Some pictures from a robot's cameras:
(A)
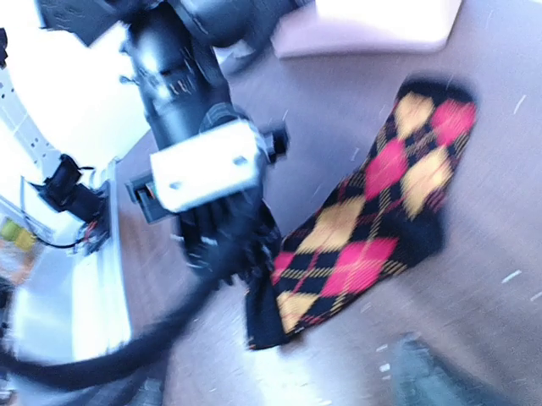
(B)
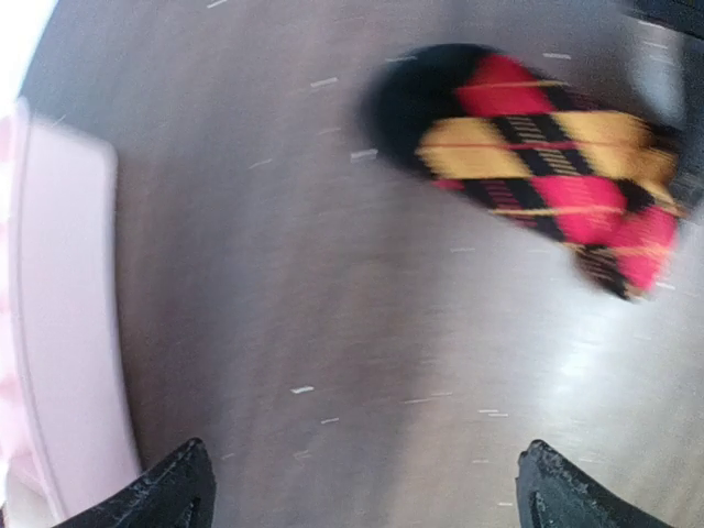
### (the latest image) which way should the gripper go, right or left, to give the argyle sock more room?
left

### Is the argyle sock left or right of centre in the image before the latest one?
right

